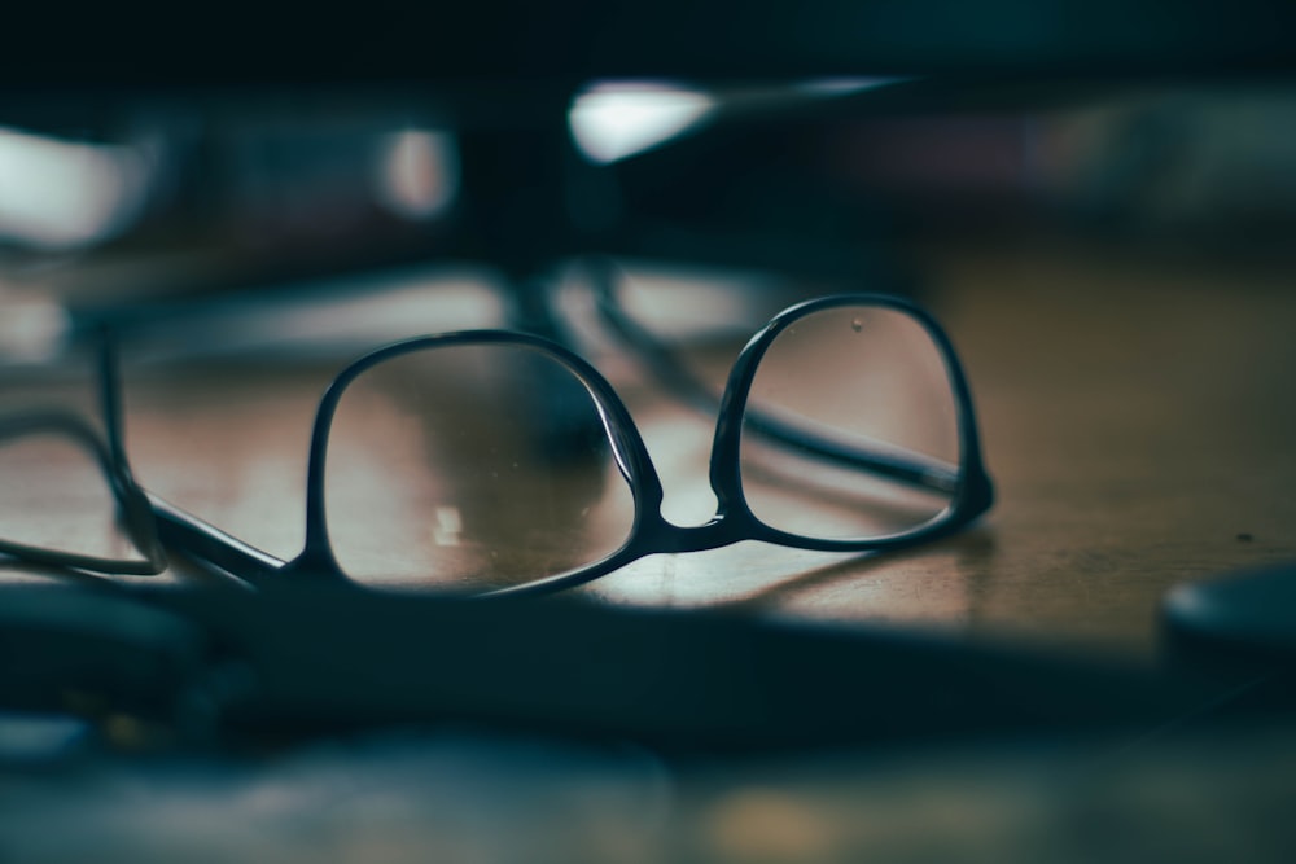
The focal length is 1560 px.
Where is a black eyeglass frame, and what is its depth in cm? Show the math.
Position in the image: (630, 463)
Endpoints: (157, 514), (973, 430)
Size in the image = √((973 - 157)² + (514 - 430)²) = 820 px
Actual size ≈ 13.7 cm
Depth = focal length · actual size / size in the image = 1560 · 13.7 / 820 = 26.1 cm
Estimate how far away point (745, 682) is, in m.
0.23
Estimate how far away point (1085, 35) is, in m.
0.26
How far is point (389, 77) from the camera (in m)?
0.26
